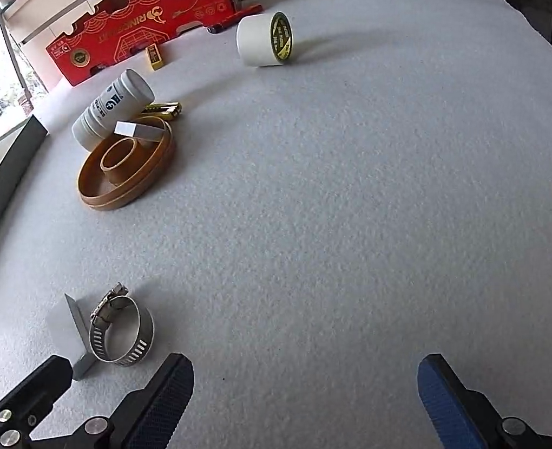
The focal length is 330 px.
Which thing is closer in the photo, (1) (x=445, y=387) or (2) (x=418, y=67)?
(1) (x=445, y=387)

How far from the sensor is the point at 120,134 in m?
0.228

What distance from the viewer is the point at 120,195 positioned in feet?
0.680

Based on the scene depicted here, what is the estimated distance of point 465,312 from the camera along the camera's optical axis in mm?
121

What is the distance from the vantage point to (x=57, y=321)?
164mm

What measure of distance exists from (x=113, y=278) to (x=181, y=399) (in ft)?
0.365

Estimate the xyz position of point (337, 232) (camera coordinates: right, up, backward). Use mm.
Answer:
(30, -4, -160)

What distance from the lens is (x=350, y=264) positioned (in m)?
0.148

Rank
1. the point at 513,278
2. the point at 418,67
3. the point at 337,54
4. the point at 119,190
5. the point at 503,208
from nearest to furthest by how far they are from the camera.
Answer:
the point at 513,278
the point at 503,208
the point at 119,190
the point at 418,67
the point at 337,54

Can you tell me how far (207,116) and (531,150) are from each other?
230 mm

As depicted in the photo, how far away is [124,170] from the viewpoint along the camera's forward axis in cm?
22.1

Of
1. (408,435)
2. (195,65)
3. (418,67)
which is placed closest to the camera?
(408,435)

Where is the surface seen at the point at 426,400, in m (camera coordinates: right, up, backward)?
(0.050, -0.059, -0.093)

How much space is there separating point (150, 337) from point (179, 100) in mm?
211

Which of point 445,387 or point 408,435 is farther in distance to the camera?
point 408,435

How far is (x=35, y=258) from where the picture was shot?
0.221m

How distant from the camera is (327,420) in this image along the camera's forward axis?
0.112 m

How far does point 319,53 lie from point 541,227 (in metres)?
0.225

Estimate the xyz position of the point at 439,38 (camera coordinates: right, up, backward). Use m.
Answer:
(0.146, 0.181, -0.251)

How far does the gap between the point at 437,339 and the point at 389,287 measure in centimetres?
3.1

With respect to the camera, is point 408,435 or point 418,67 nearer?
point 408,435

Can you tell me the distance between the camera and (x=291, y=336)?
136 mm

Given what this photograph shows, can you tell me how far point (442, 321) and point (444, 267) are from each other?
26mm
